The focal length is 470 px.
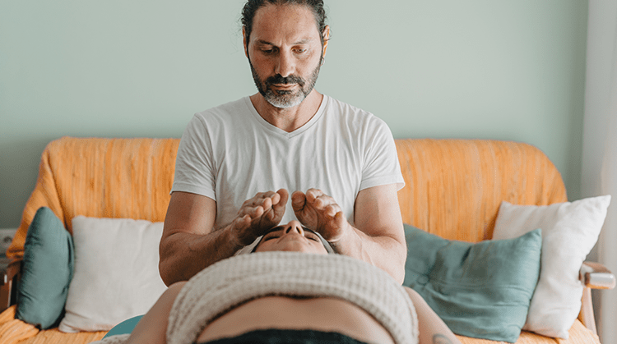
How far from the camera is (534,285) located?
1854 mm

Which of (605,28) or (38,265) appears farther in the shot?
(605,28)

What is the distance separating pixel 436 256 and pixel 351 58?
105 centimetres

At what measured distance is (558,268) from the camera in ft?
6.05

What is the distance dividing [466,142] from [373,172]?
1141 millimetres

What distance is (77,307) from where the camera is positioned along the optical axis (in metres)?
1.86

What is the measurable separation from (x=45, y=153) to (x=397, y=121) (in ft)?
5.54

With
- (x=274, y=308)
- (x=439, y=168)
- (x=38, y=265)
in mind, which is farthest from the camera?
(x=439, y=168)

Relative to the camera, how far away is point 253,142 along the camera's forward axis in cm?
133

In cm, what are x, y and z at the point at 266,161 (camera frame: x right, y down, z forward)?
(-12, -3, 132)

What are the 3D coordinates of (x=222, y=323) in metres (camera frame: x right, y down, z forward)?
(-0.15, 0.26, 0.80)

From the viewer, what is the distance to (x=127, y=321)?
49.3 inches

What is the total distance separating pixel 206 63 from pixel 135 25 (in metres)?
0.39

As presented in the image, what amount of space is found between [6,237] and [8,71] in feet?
2.68

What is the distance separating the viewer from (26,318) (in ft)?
5.90

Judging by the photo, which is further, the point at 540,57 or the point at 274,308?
the point at 540,57

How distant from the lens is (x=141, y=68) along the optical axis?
7.60 feet

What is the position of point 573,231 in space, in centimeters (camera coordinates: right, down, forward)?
(105, 23, 189)

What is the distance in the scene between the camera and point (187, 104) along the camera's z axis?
2.36 metres

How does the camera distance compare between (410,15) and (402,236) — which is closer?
(402,236)

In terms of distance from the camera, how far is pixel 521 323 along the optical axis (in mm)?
1806

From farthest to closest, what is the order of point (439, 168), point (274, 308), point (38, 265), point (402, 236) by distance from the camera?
point (439, 168), point (38, 265), point (402, 236), point (274, 308)

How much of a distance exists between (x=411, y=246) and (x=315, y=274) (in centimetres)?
129
